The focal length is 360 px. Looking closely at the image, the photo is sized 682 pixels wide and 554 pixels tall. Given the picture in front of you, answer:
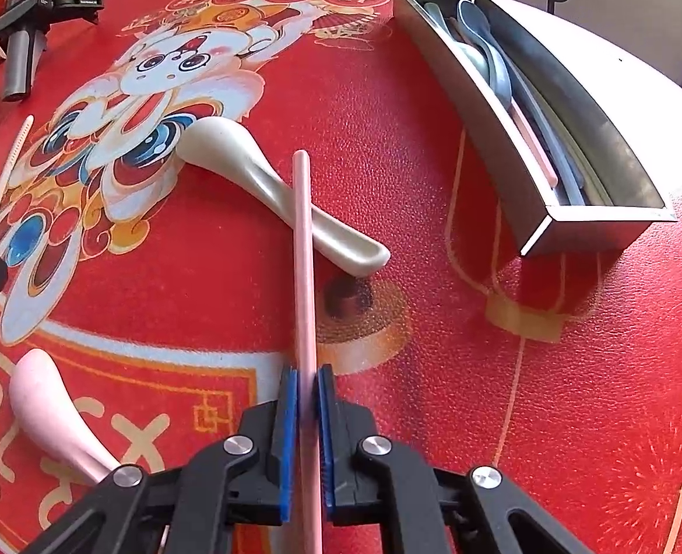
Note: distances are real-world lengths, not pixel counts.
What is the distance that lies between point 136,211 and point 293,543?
177 mm

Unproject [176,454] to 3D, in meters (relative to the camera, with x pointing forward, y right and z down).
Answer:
(0.116, -0.062, 0.069)

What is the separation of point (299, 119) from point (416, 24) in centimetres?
13.0

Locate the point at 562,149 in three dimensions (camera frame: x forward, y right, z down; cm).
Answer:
(18.4, 14.1, -7.9)

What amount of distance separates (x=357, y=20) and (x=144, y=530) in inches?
14.67

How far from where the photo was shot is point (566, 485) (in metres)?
0.108

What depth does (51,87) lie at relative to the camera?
261mm

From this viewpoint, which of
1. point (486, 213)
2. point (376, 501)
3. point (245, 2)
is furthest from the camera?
point (245, 2)

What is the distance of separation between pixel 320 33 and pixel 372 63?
0.229ft

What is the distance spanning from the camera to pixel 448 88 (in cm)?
20.3

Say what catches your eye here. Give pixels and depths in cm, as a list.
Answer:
- steel tray [594,232]: 13.8 cm
- pink spoon [46,405]: 10.2 cm
- red-covered bench [570,364]: 13.3 cm
- pink chopstick [303,247]: 14.5 cm
- white spoon [250,171]: 16.5 cm

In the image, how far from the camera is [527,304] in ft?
0.478

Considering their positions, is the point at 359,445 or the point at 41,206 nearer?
the point at 359,445

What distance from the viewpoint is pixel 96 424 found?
0.119m

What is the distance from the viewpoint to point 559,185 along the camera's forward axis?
0.176 m

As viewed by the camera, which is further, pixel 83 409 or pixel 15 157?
pixel 15 157

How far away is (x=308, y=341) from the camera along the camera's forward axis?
0.130m

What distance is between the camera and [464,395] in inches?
5.06
